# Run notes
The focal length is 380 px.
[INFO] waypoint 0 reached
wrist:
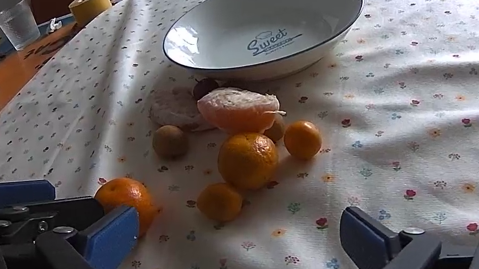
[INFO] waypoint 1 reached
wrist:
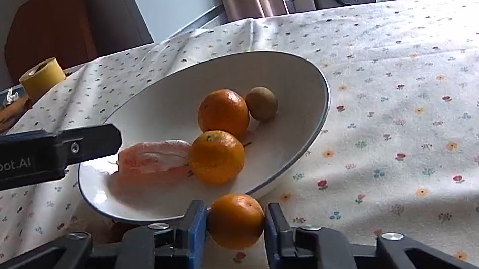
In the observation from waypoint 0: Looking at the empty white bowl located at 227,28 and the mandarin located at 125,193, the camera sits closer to the mandarin.
